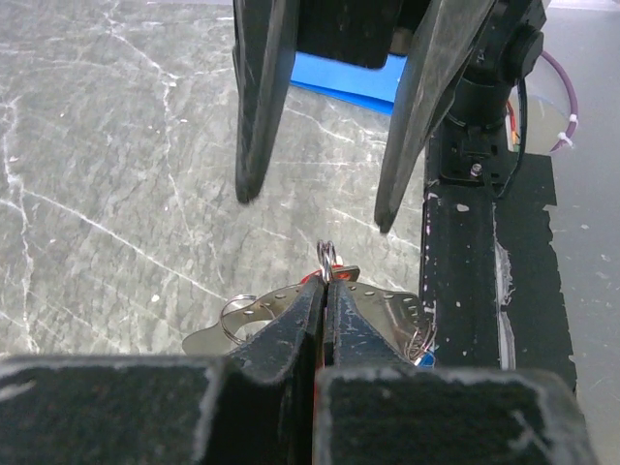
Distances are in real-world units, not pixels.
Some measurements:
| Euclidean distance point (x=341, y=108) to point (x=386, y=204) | 38.7 cm |
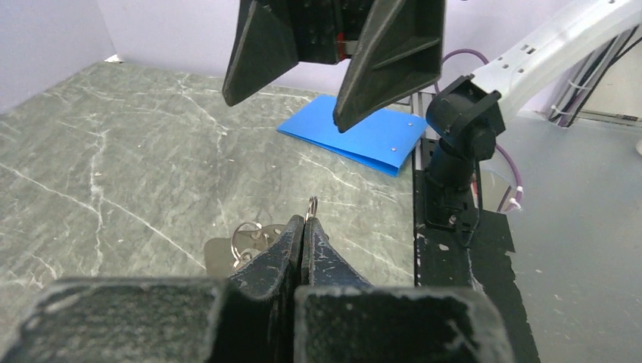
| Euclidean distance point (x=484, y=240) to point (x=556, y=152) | 29.8 cm |
